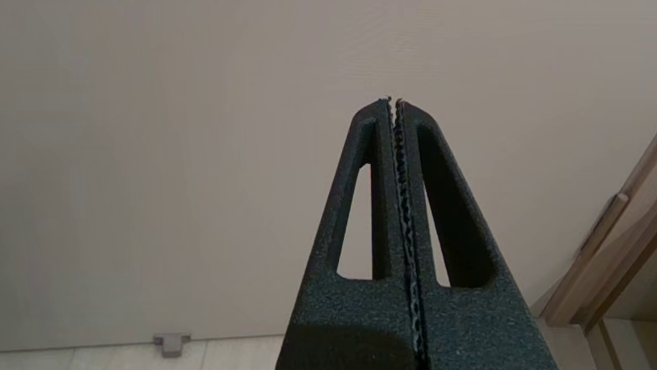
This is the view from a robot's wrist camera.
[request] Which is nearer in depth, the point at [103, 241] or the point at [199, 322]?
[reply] Between the point at [103, 241] and the point at [199, 322], the one closer to the camera is the point at [103, 241].
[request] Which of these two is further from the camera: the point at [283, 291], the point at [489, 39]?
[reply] Between the point at [489, 39] and the point at [283, 291], the one that lies farther from the camera is the point at [283, 291].
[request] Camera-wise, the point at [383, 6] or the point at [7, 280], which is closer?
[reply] From the camera's viewpoint, the closer of the point at [383, 6] and the point at [7, 280] is the point at [383, 6].
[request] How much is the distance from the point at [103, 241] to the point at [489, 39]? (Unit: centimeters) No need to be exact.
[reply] The point at [103, 241] and the point at [489, 39] are 51 centimeters apart.
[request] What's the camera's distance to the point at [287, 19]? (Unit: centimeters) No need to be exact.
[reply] In camera coordinates, the point at [287, 19] has a depth of 48 centimeters.
